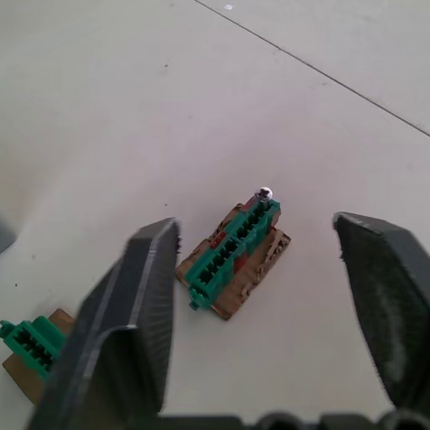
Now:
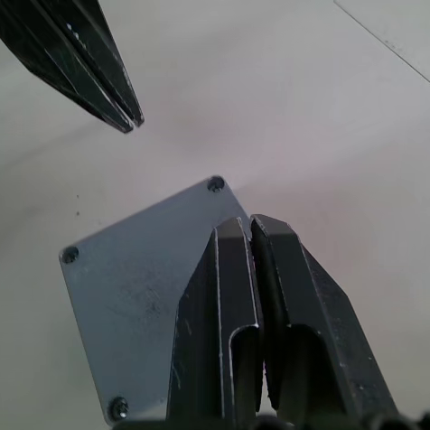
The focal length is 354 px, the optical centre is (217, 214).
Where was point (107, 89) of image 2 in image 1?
moved
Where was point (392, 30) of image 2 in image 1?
out of view
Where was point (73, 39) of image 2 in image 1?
out of view
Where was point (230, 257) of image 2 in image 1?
on the gripper
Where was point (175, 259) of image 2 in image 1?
out of view
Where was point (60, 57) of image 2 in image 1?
out of view
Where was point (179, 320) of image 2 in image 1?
on the gripper
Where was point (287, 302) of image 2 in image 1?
on the gripper
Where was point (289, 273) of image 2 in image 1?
on the gripper
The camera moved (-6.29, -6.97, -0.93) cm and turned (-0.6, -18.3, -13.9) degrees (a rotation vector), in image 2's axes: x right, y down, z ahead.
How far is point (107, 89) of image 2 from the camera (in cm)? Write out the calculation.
Same point in image 1: it moved, so can't triangulate
Depth by eye ≈ 11.6 cm
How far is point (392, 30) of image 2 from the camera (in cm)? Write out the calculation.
Same point in image 1: out of view, so can't triangulate
Depth by eye ≈ 28.3 cm
